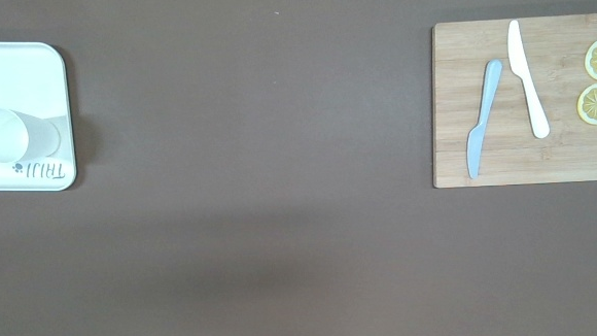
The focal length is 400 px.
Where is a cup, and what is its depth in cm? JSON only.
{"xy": [12, 135], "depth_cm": 61.1}
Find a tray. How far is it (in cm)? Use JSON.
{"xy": [37, 77], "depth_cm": 60.1}
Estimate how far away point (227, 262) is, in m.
0.65
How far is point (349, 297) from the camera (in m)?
0.66
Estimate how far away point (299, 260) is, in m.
0.65
